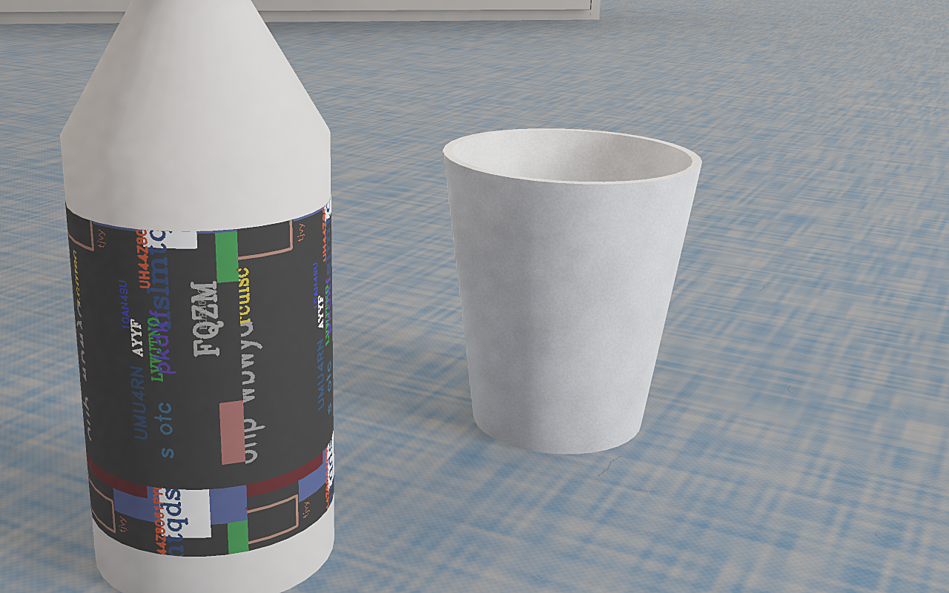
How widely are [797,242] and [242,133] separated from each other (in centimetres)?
43.1

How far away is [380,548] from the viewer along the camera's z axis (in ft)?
1.099

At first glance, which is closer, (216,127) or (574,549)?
(216,127)

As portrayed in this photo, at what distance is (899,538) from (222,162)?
22.0cm

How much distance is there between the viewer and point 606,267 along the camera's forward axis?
1.196ft

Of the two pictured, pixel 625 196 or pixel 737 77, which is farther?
pixel 737 77

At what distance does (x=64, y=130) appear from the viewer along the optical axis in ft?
0.938

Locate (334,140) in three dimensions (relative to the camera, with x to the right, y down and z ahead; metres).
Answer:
(-0.100, -0.111, 0.854)

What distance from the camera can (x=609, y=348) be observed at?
378 millimetres

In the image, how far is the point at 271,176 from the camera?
277mm

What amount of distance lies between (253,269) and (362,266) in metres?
0.297

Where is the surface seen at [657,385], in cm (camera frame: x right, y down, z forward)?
(6.9, 3.3, 45.1)

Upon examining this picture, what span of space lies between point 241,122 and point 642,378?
0.176 m

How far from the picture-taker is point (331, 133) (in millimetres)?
878

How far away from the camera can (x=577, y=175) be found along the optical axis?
43.0 cm

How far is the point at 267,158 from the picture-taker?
275 millimetres

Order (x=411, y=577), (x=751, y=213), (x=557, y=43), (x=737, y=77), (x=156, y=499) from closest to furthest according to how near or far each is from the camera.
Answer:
1. (x=156, y=499)
2. (x=411, y=577)
3. (x=751, y=213)
4. (x=737, y=77)
5. (x=557, y=43)
